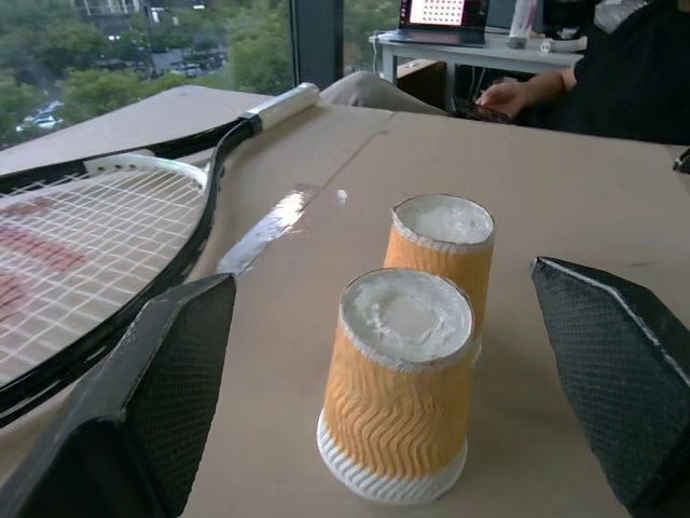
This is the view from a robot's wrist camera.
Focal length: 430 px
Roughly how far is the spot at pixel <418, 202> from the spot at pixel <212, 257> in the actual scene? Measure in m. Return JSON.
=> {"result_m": 0.171}
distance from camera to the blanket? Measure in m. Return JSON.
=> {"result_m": null}
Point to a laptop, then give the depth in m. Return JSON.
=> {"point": [443, 16], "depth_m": 1.384}
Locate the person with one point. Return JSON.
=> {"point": [605, 76]}
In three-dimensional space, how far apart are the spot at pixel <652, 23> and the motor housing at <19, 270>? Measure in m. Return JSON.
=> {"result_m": null}
